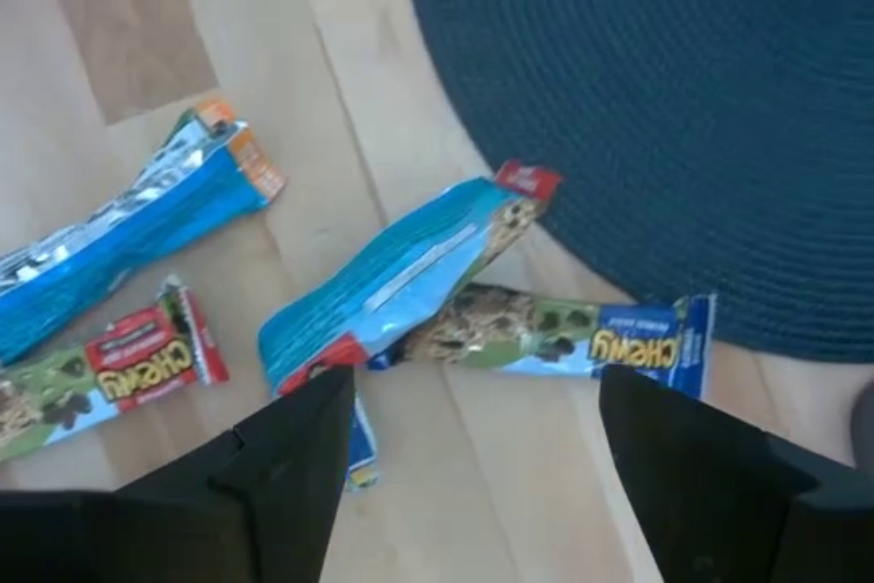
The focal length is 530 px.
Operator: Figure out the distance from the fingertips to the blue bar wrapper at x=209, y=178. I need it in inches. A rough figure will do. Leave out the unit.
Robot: 5
